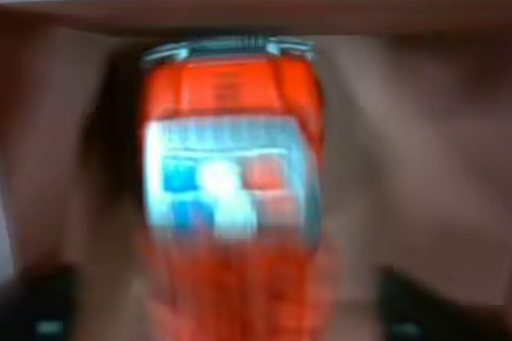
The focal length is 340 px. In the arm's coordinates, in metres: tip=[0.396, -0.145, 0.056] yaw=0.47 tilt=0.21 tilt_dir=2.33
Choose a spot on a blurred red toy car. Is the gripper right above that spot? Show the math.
Blurred red toy car: at (230, 171)
Spot straight below the gripper: (226, 271)
Error right in the picture ~ 0.001 m
Error up in the picture ~ 0.030 m
Picture right, in the arm's axes = (cos(yaw), sin(yaw)) = (cos(0.47), sin(0.47)) = (0.892, 0.453)
Picture up, in the arm's axes = (-sin(yaw), cos(yaw)) = (-0.453, 0.892)
Move = error right * picture right + error up * picture up = 0.001 * (0.892, 0.453) + 0.030 * (-0.453, 0.892) = (-0.013, 0.027) m
Target = tip + move = (0.396, -0.145) + (-0.013, 0.027) = (0.383, -0.118) m
Length of the move = sqrt((-0.013)**2 + 0.027**2) = 0.030 m
Lined up (within 0.02 m)? 0.030 >= 0.02, so no
